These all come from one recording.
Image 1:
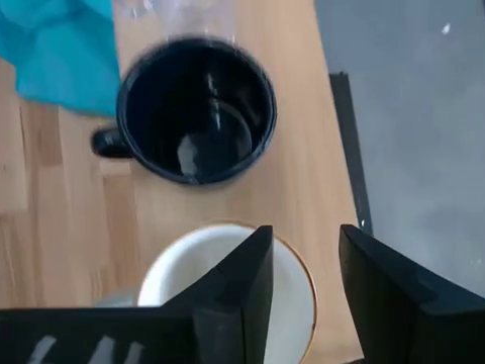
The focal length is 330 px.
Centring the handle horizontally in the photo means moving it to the right.
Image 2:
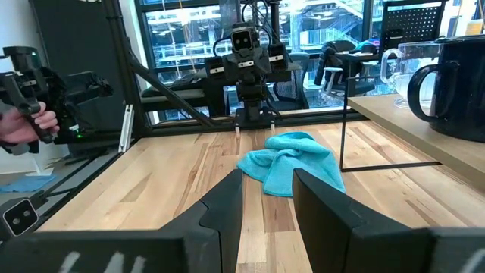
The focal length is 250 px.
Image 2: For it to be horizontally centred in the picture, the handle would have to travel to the left.
